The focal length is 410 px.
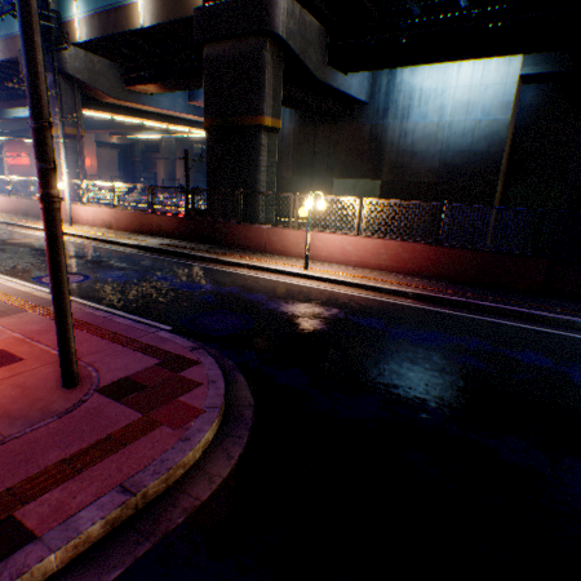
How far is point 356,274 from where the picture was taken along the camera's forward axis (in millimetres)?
13144

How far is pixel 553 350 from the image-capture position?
8.16m

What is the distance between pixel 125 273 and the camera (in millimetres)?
12606

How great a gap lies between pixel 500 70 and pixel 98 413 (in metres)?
23.2

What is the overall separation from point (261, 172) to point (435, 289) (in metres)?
9.24

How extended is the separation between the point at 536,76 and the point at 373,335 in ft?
61.9

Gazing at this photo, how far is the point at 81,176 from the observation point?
24.8 metres

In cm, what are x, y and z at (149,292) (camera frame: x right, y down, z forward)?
(-369, 7, 1062)

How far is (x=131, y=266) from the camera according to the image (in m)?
13.6

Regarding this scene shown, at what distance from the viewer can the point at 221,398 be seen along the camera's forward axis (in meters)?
5.19

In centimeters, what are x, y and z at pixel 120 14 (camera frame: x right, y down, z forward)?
(-830, -1339, 2056)

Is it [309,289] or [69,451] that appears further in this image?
[309,289]

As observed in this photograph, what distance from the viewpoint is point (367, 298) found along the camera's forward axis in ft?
36.6

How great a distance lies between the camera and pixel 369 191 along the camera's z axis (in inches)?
978

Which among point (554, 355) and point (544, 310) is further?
point (544, 310)

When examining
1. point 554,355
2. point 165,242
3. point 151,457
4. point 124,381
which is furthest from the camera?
point 165,242

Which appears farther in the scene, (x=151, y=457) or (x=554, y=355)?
(x=554, y=355)

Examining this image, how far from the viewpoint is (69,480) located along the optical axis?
359cm

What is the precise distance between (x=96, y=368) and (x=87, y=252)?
1131 centimetres

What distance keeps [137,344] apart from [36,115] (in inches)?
142

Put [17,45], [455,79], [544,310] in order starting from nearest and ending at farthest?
[544,310] < [455,79] < [17,45]

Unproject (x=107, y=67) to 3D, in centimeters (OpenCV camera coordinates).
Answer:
(-1087, -1316, 2482)

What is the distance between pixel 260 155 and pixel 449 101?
11.1 metres
